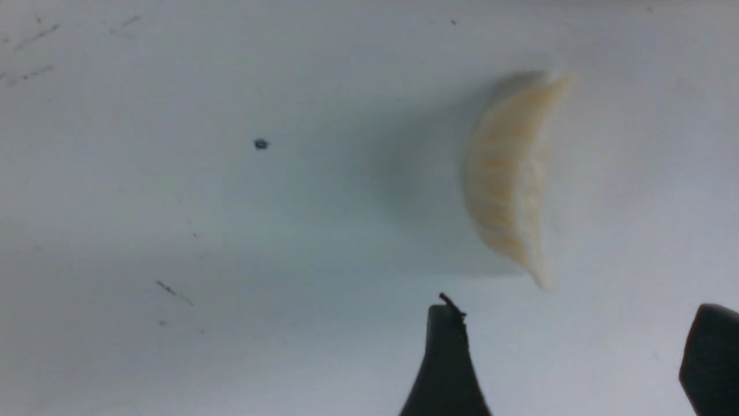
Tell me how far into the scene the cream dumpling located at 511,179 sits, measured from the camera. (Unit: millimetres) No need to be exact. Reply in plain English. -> It's roughly 150 millimetres from the lens.
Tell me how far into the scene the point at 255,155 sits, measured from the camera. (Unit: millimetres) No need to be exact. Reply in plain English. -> It's roughly 167 millimetres from the lens.
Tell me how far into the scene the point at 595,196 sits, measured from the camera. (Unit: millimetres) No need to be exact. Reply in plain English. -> It's roughly 155 millimetres from the lens.
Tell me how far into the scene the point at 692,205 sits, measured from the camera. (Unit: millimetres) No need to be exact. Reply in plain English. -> It's roughly 152 millimetres from the lens.
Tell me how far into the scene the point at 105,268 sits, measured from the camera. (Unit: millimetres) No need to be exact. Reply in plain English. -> It's roughly 181 millimetres from the lens.
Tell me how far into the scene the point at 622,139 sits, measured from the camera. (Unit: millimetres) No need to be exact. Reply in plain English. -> It's roughly 151 millimetres from the lens.
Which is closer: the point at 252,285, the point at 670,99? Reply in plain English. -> The point at 670,99 is nearer the lens.
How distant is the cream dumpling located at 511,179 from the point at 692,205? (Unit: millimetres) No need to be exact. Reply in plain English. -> 53 millimetres or so.
